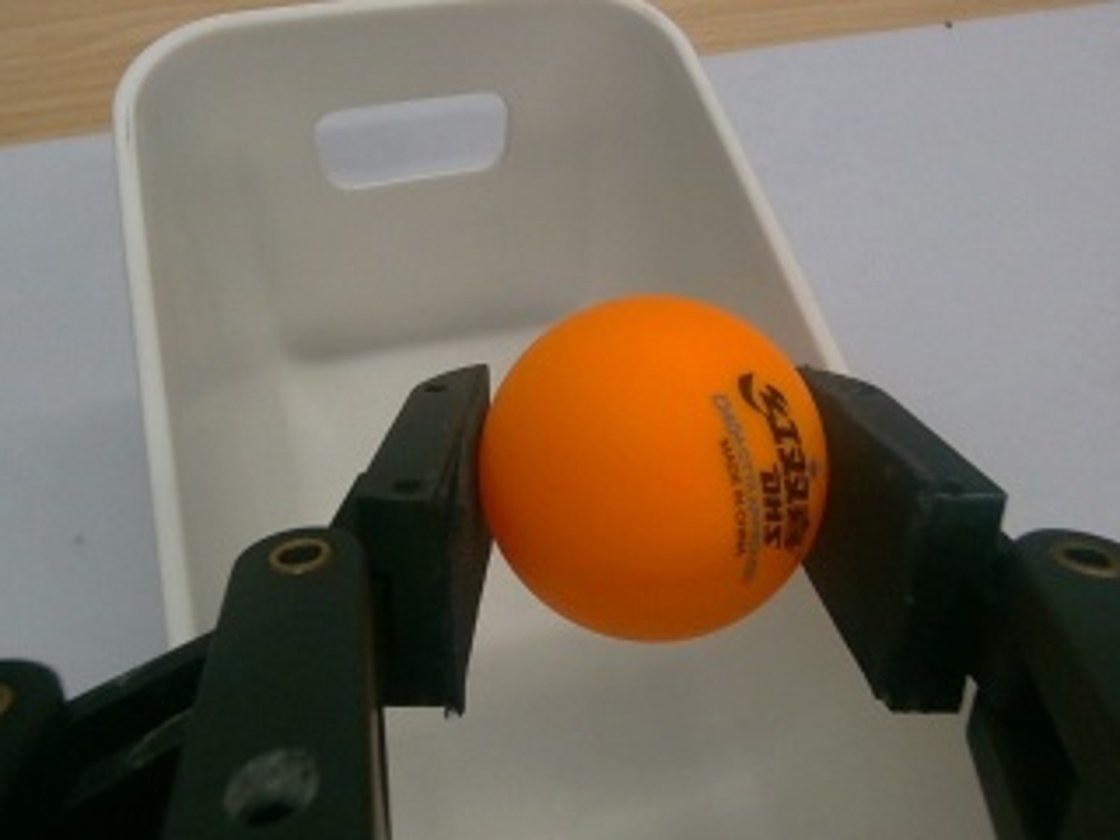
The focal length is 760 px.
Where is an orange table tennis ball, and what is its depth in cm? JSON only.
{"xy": [652, 442], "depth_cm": 8.3}
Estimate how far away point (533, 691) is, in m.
0.182
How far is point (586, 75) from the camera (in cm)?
15.7
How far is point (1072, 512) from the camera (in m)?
0.217
